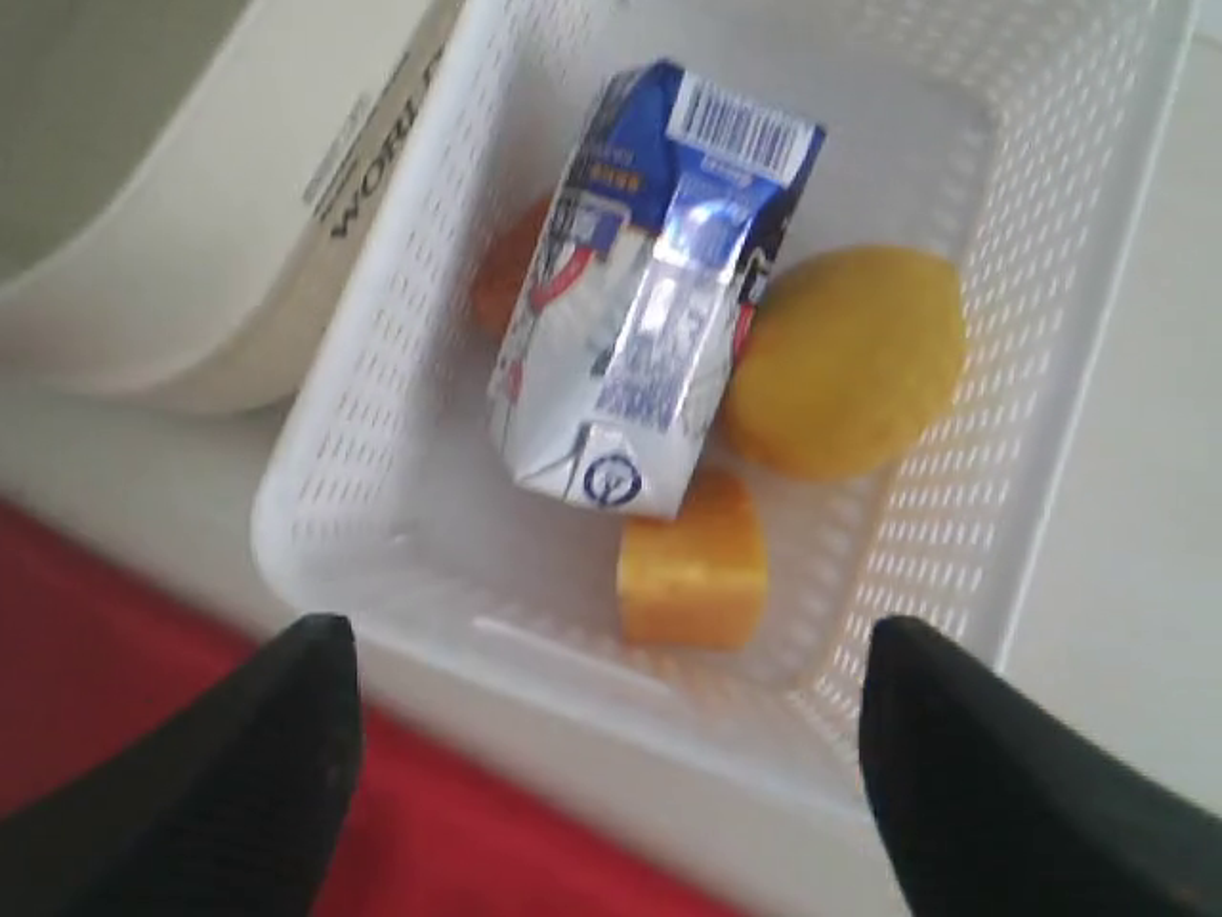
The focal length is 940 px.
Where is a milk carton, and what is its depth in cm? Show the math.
Location: (652, 287)
Edges: (559, 499), (720, 88)
Span in pixels = sqrt((720 - 559)**2 + (499 - 88)**2) = 441 px
True span ~ 9.8 cm
Distance = focal length * true span / span in pixels = 940 * 9.8 / 441 = 20.9 cm
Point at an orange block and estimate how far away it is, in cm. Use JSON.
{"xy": [690, 562], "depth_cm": 21.3}
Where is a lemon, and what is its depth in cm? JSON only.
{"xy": [844, 362], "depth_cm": 22.3}
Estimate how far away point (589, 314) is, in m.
0.211
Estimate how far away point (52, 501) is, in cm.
27.3
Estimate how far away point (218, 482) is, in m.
0.275
